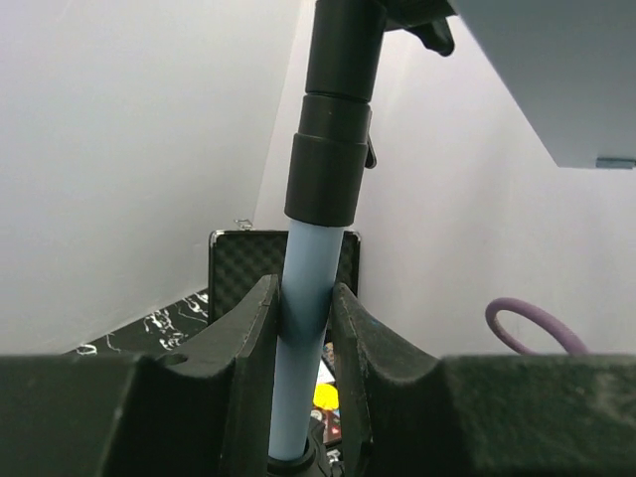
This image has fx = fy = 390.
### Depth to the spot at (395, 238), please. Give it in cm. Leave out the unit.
73.8

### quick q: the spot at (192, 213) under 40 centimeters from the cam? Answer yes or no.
no

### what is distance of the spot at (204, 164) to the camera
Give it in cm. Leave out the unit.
72.6

